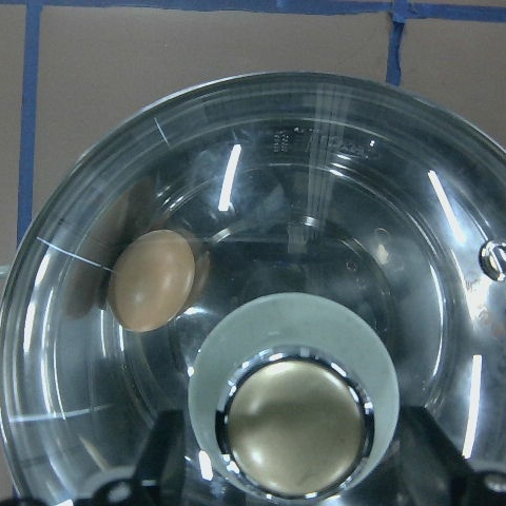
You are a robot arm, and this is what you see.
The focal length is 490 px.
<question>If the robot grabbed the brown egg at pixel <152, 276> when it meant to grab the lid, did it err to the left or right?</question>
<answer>Left.</answer>
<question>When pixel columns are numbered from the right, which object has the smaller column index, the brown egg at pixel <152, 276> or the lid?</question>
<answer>The lid.</answer>
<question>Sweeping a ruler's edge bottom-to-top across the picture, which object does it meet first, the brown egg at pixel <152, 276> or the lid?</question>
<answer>The brown egg.</answer>
